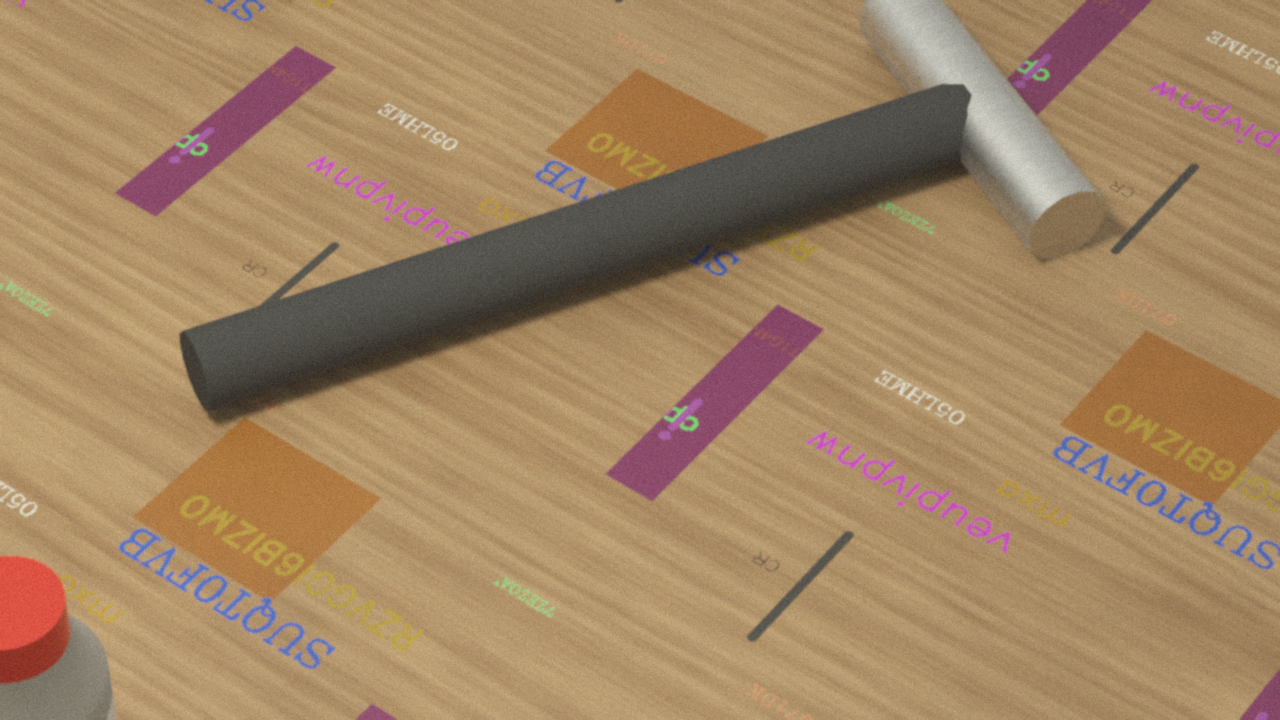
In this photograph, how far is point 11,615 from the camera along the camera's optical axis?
0.882 meters

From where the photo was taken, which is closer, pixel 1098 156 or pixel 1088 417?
pixel 1088 417

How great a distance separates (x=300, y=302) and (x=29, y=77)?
15.9cm

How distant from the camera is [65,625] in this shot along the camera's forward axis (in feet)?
2.914

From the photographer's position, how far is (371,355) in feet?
3.487

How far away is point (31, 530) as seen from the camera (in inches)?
40.37

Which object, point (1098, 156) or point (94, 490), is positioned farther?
point (1098, 156)

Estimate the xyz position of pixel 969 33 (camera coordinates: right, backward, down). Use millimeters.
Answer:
(105, -1146, -104)

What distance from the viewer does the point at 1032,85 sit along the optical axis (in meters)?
1.159

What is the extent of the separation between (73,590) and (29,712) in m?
0.124

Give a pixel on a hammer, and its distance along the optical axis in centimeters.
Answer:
(681, 214), 108.5 centimeters

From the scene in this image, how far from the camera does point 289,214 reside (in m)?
1.114

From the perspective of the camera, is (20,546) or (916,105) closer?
(20,546)

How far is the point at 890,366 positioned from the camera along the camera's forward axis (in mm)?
1073

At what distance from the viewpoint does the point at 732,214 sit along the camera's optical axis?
109.2 centimetres

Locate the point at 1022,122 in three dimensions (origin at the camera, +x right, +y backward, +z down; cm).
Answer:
(11.7, -110.8, -7.3)

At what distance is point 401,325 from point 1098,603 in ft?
0.718

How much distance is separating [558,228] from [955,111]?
13.3 cm
